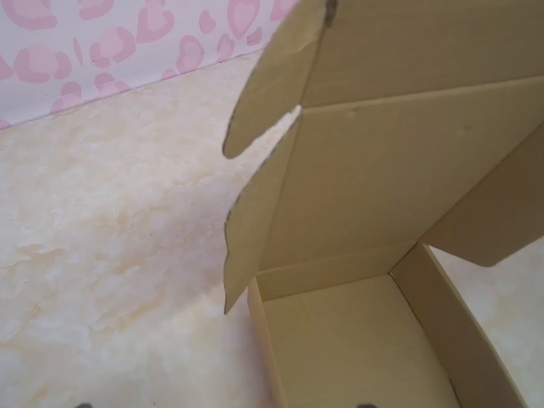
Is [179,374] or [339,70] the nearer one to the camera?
[339,70]

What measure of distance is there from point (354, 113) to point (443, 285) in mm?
196

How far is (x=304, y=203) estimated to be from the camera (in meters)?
0.195

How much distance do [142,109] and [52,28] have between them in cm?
15.2

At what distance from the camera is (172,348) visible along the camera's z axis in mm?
269

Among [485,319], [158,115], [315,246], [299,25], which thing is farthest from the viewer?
[158,115]

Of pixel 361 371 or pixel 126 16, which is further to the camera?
pixel 126 16

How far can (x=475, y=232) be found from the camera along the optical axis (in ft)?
0.834

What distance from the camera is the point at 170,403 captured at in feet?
0.786

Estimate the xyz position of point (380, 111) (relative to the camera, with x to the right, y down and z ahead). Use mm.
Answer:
(44, -36, 151)

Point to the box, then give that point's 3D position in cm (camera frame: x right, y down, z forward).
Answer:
(365, 349), at (7.9, 12.0, 29.1)

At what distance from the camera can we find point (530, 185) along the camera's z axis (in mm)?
219

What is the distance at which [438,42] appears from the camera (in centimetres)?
13.2

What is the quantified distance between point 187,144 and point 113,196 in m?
0.128

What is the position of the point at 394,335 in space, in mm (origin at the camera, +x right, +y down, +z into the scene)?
(107, 112, 302)

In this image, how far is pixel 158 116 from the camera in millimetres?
489

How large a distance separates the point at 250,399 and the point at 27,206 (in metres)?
0.318

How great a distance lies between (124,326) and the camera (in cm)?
27.4
